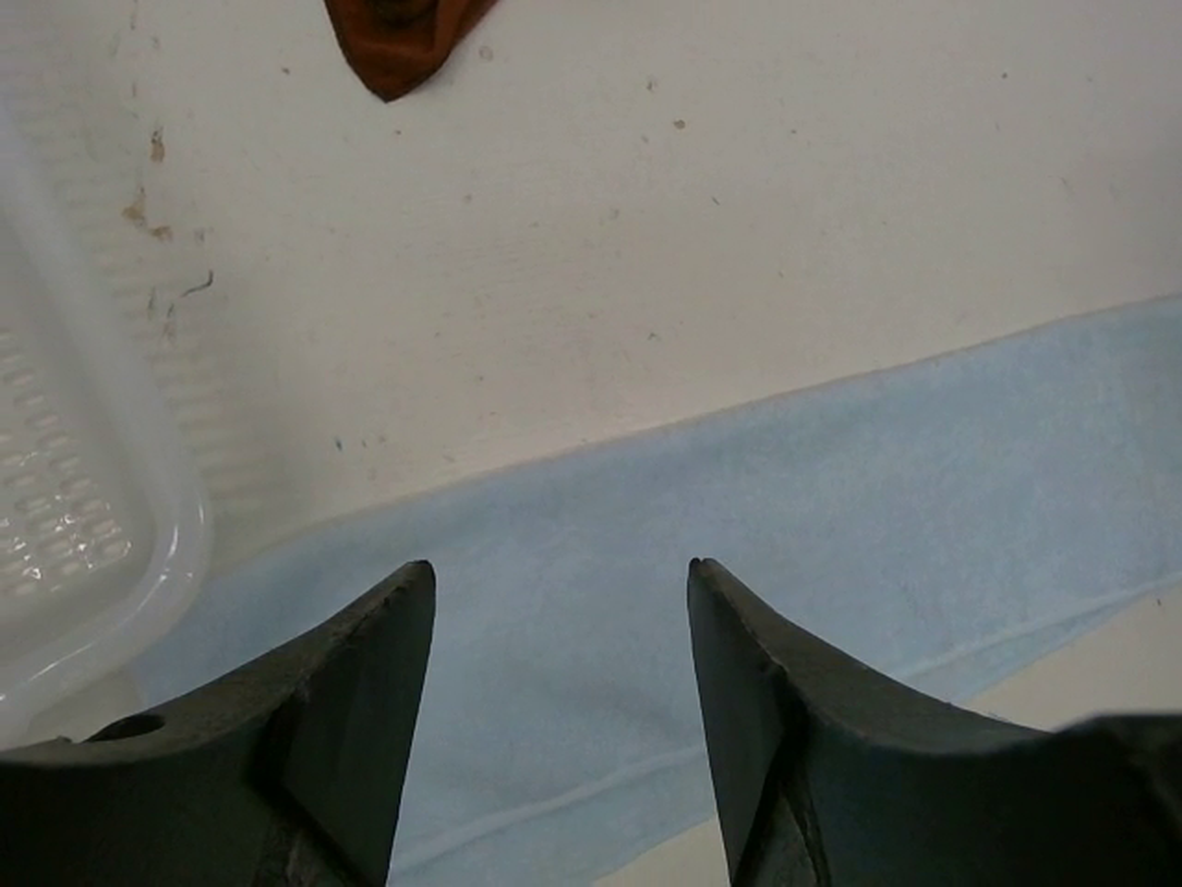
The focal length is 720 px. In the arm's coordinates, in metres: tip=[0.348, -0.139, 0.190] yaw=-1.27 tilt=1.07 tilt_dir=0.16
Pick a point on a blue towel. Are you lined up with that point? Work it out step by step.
Blue towel: at (832, 499)
Where the gripper would land if lowered vertically: (478, 587)
Error right in the image ≈ 0.180 m
Error up in the image ≈ 0.045 m
Image right, in the arm's axes = (cos(yaw), sin(yaw)) = (cos(-1.27), sin(-1.27)) = (0.296, -0.955)
Image up, in the arm's axes = (-sin(yaw), cos(yaw)) = (0.955, 0.296)
Move = error right × image right + error up × image up = 0.180 × (0.296, -0.955) + 0.045 × (0.955, 0.296) = (0.096, -0.159) m
New position = tip + move = (0.348, -0.139) + (0.096, -0.159) = (0.444, -0.298) m
Distance to move = √(0.096² + (-0.159)²) = 0.186 m
Lined up (within 0.02 m)? 0.186 ≥ 0.02, so no
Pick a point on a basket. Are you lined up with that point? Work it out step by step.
Basket: at (72, 536)
Where the gripper would land if lowered vertically: (478, 587)
Error right in the image ≈ -0.157 m
Error up in the image ≈ 0.017 m
Image right, in the arm's axes = (cos(yaw), sin(yaw)) = (cos(-1.27), sin(-1.27)) = (0.296, -0.955)
Image up, in the arm's axes = (-sin(yaw), cos(yaw)) = (0.955, 0.296)
Move = error right × image right + error up × image up = -0.157 × (0.296, -0.955) + 0.017 × (0.955, 0.296) = (-0.030, 0.155) m
New position = tip + move = (0.348, -0.139) + (-0.030, 0.155) = (0.318, 0.016) m
Distance to move = √((-0.030)² + 0.155²) = 0.158 m
Lined up (within 0.02 m)? 0.158 ≥ 0.02, so no
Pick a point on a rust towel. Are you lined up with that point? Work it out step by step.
Rust towel: at (396, 39)
Where the gripper would land if lowered vertically: (478, 587)
Error right in the image ≈ -0.050 m
Error up in the image ≈ 0.258 m
Image right, in the arm's axes = (cos(yaw), sin(yaw)) = (cos(-1.27), sin(-1.27)) = (0.296, -0.955)
Image up, in the arm's axes = (-sin(yaw), cos(yaw)) = (0.955, 0.296)
Move = error right × image right + error up × image up = -0.050 × (0.296, -0.955) + 0.258 × (0.955, 0.296) = (0.232, 0.124) m
New position = tip + move = (0.348, -0.139) + (0.232, 0.124) = (0.580, -0.015) m
Distance to move = √(0.232² + 0.124²) = 0.263 m
Lined up (within 0.02 m)? 0.263 ≥ 0.02, so no
